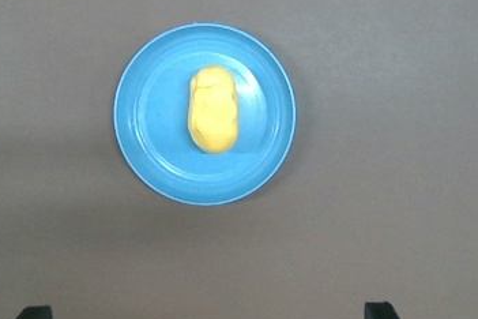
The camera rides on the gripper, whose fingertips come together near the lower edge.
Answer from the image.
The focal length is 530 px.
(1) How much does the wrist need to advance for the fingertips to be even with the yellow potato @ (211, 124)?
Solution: 38.0 centimetres.
